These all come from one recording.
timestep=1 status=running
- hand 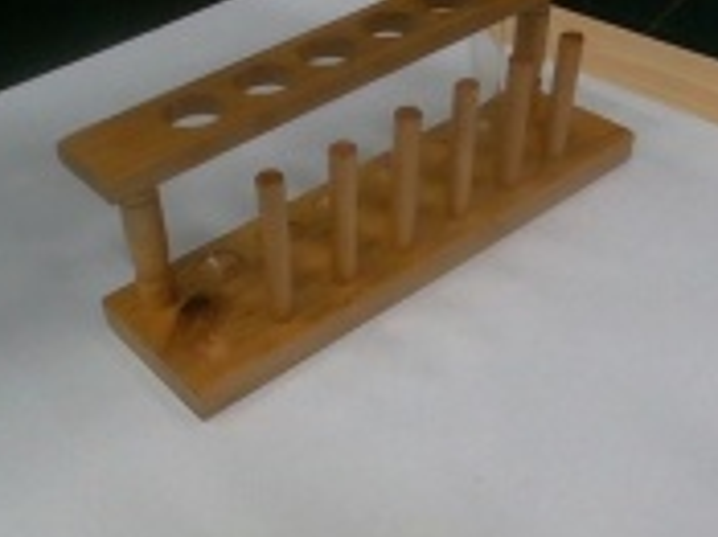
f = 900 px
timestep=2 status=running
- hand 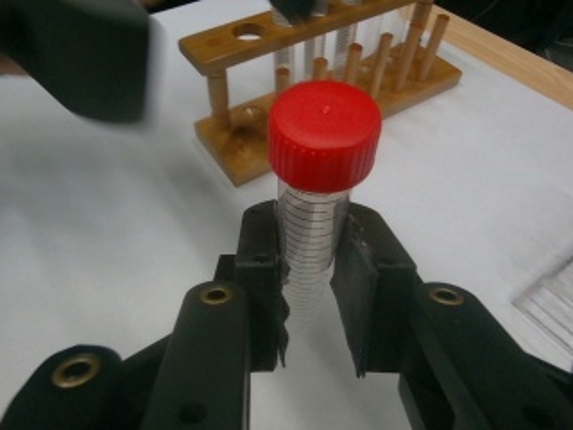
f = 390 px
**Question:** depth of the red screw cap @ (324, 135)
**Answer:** Approximately 6.3 centimeters

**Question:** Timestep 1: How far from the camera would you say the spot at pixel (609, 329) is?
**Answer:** Approximately 33.8 centimeters

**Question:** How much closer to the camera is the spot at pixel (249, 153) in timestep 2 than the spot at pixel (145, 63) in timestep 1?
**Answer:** 23.7 centimeters

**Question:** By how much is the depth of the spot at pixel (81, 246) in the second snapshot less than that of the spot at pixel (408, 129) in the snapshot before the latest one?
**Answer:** 6.8 centimeters

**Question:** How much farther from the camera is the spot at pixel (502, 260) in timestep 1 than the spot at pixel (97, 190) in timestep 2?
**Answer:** 9.3 centimeters

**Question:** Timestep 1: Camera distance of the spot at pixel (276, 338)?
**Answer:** Approximately 31.7 centimeters

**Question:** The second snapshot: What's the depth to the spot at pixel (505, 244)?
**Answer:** Approximately 26.4 centimeters

